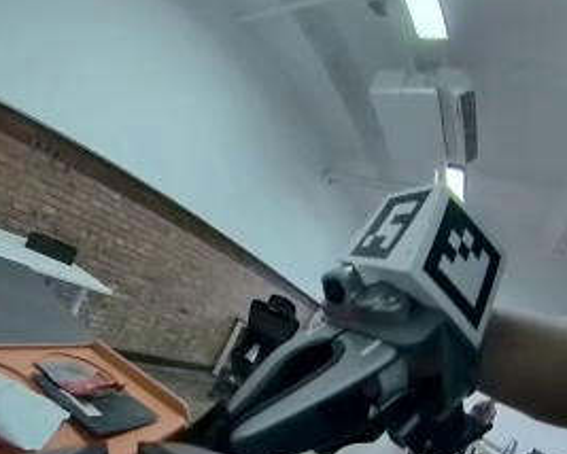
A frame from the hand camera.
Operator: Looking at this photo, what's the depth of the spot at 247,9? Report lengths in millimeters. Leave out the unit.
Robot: 2348
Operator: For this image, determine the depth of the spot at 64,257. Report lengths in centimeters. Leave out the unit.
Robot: 115.2
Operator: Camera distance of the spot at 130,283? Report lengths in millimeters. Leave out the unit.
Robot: 2110
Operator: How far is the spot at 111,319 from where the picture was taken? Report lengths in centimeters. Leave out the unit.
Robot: 201.8
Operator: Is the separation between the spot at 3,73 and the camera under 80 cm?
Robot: No
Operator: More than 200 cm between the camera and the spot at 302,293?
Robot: Yes
